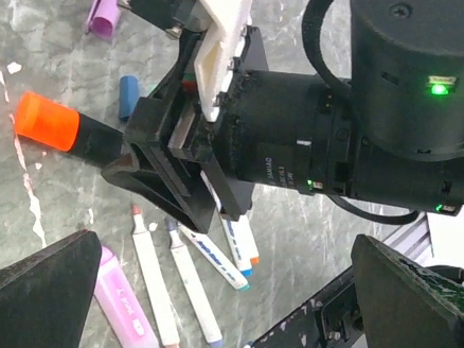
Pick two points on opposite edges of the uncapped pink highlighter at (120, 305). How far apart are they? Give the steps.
Physical size: about 2.4 cm
Opposite edges: (103, 314), (137, 298)
Size in the image = sqrt((137 - 103)^2 + (314 - 298)^2) = 38 px
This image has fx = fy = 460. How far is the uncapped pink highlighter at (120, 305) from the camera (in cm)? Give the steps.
Depth = focal length * physical size / size in the image = 460 * 2.4 / 38 = 29.1 cm
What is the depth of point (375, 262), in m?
0.122
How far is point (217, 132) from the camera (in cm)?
20.1
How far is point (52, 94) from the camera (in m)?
0.291
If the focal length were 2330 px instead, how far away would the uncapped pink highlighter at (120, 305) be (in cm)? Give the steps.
Depth = focal length * physical size / size in the image = 2330 * 2.4 / 38 = 147.2 cm
